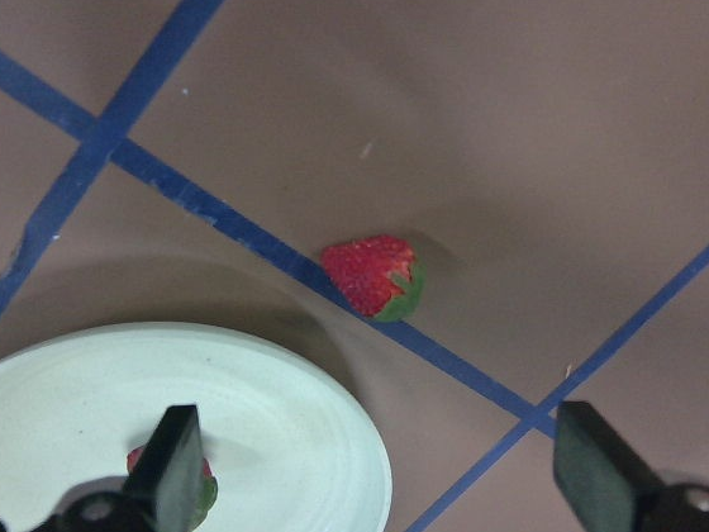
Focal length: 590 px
- In terms of the image's left and right, which way does the plate located at (48, 422) go to reach the strawberry located at (374, 270)?
[1] left
[2] right
- [2] right
- To get the plate located at (48, 422) onto the strawberry located at (374, 270), is the required image direction down or up?
[1] down
[2] up
- [2] up
